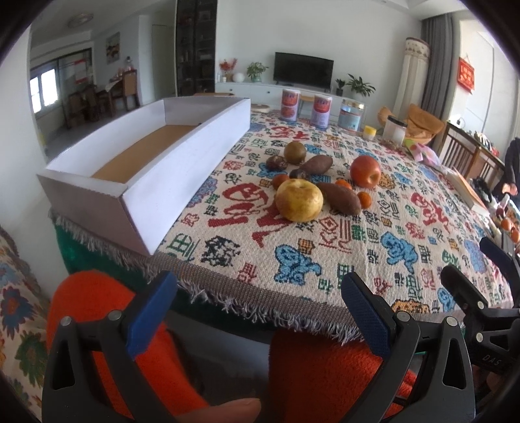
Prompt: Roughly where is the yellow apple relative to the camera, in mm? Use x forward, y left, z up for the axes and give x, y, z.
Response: (257, -54, 21)

